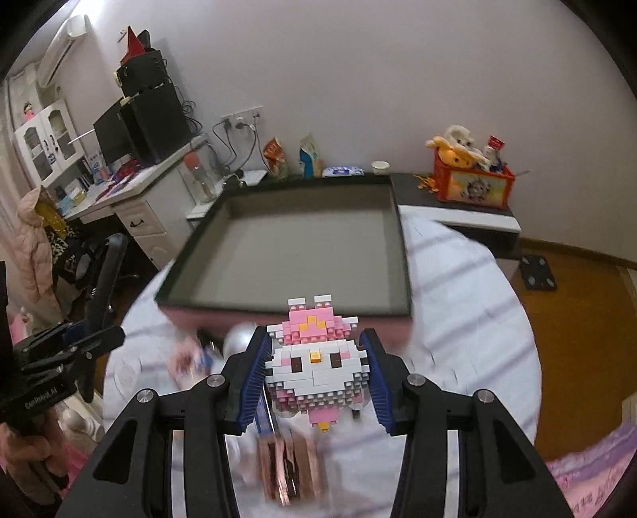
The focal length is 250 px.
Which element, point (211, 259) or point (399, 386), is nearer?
point (399, 386)

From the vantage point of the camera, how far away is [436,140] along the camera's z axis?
2.303 ft

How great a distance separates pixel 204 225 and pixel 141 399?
0.329 metres

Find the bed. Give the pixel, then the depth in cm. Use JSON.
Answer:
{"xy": [470, 303], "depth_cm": 23.1}

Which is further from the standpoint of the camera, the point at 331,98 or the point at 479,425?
the point at 331,98

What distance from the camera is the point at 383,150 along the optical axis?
0.996m

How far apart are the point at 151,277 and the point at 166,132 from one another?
41.50 inches

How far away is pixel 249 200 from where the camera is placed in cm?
39.6

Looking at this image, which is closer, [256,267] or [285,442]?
[285,442]

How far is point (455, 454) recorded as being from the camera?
0.455 ft

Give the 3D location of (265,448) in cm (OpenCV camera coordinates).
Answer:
(-3.8, 13.5, 15.1)

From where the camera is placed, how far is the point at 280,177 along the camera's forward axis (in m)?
1.122

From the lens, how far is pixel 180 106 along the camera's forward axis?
0.890m

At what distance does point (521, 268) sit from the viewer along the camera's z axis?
3.312 ft

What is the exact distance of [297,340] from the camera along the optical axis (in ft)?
0.364

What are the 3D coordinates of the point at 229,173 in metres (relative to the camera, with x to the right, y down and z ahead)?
(-0.474, -0.561, 1.245)

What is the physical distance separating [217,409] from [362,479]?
0.165 m

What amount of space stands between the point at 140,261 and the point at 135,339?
1715mm
